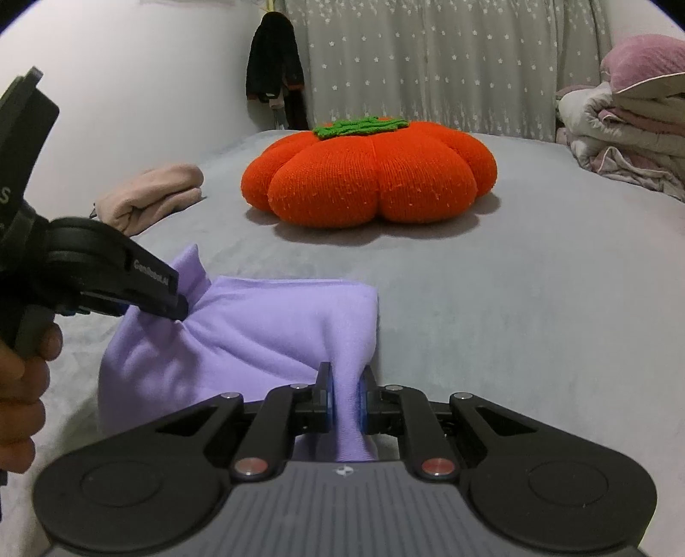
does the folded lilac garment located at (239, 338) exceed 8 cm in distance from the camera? Yes.
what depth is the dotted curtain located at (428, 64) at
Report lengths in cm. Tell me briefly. Roughly 165.3 cm from the viewpoint.
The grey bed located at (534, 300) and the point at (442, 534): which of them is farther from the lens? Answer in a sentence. The grey bed located at (534, 300) is further away.
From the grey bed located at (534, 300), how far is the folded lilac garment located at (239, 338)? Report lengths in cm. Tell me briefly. 22.6 cm
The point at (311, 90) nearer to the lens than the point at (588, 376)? No.
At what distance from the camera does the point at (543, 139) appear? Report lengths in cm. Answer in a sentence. The camera is 163.4 cm from the point at (543, 139).
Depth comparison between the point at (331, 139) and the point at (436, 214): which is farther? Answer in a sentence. The point at (331, 139) is further.
